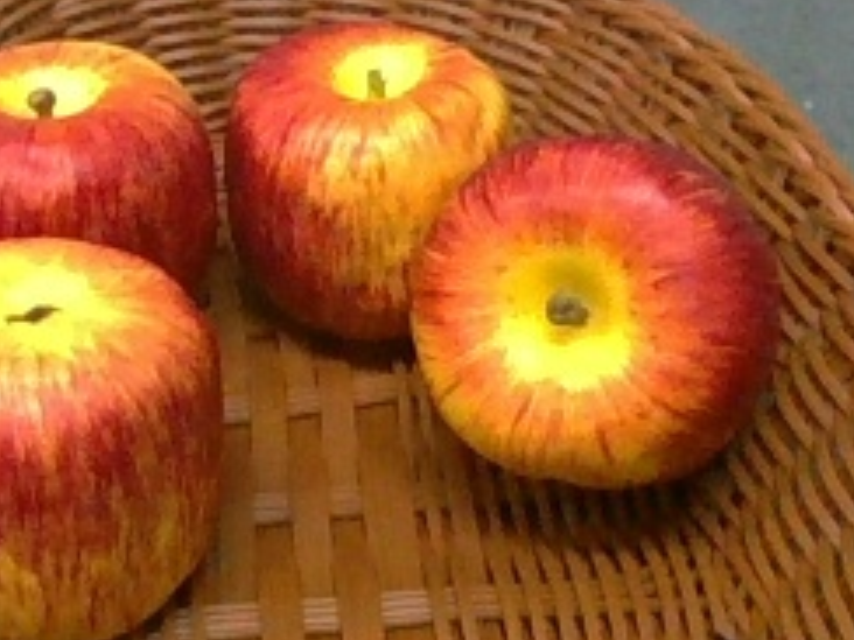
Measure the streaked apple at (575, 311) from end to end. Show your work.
Actual span ≈ 6.8 cm
Edges: (414, 311), (778, 311)
Span in the image = 778 − 414 = 364 px
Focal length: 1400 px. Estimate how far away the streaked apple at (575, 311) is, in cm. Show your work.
Depth = focal length × actual span / span in the image = 1400 × 6.8 / 364 = 26.2 cm
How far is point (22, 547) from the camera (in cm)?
22.9
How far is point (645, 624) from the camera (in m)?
0.27
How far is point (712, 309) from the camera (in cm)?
25.1
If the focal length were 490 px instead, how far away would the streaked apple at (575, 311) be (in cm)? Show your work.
Depth = focal length × actual span / span in the image = 490 × 6.8 / 364 = 9.2 cm
